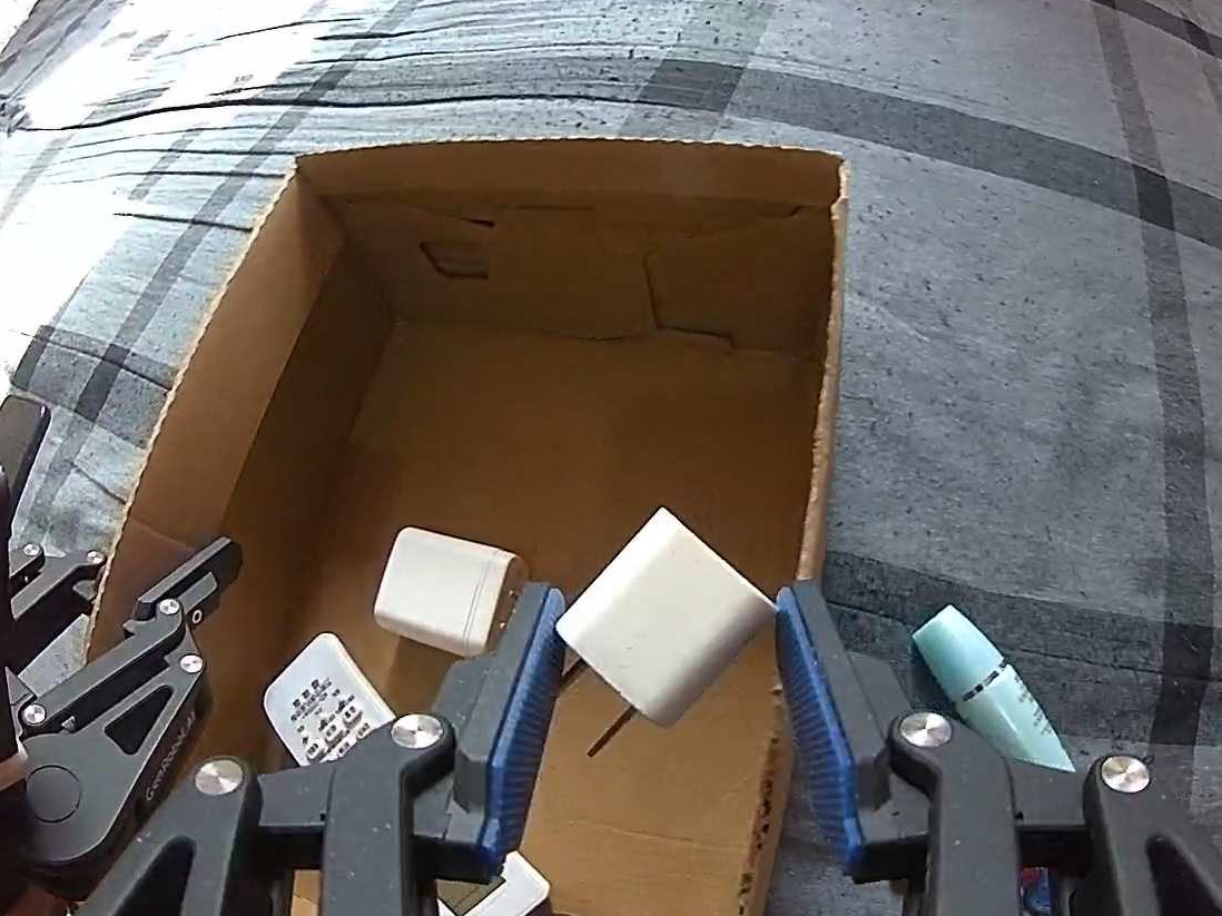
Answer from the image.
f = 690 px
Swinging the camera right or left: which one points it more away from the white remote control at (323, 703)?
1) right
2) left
1

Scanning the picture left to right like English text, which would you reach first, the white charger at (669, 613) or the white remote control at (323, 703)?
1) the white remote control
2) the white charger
1

